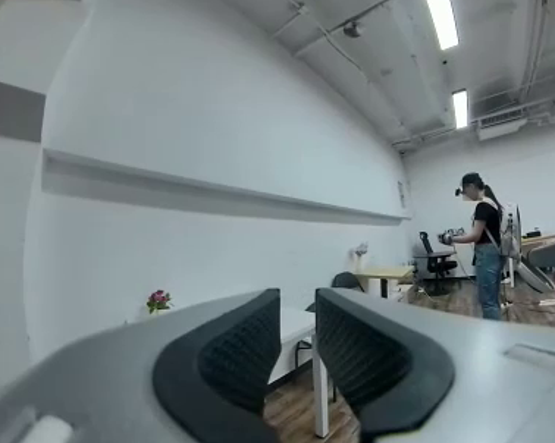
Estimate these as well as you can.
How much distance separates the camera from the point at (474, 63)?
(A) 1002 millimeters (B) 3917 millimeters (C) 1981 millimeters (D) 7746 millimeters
(C) 1981 millimeters
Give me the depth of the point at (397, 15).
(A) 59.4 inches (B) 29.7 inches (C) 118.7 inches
(A) 59.4 inches
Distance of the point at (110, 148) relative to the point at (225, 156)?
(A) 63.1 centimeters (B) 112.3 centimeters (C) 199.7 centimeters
(A) 63.1 centimeters
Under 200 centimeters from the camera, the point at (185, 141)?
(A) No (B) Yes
(B) Yes
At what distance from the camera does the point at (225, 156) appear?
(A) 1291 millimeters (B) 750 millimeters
(A) 1291 millimeters
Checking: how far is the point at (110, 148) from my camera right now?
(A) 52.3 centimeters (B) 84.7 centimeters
(B) 84.7 centimeters
